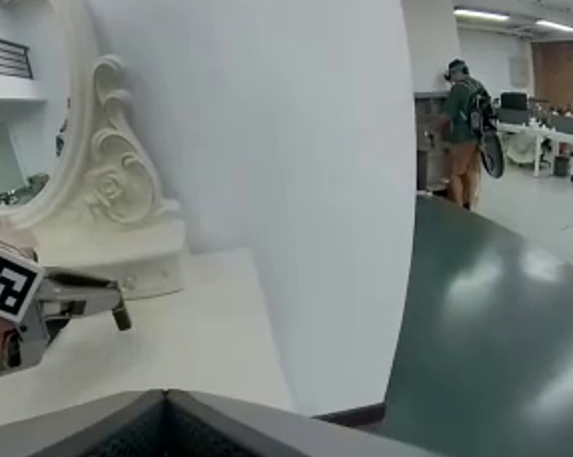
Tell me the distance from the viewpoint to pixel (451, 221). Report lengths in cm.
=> approx. 303.3 centimetres
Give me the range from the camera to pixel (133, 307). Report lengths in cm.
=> approx. 45.4 centimetres
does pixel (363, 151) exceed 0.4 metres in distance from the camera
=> yep
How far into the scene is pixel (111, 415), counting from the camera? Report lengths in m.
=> approx. 0.076 metres
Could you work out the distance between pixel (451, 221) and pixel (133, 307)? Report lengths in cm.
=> approx. 319.5 centimetres
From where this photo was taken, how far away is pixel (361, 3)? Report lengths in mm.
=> approx. 568 millimetres
